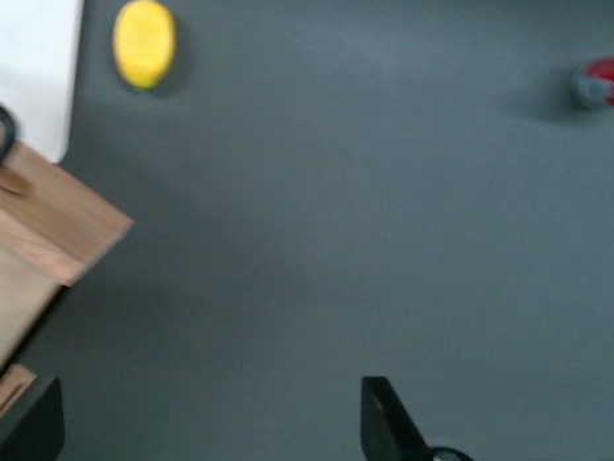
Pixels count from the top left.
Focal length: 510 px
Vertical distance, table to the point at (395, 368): 0.0 cm.
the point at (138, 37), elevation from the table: 4.0 cm.
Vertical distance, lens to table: 55.2 cm.
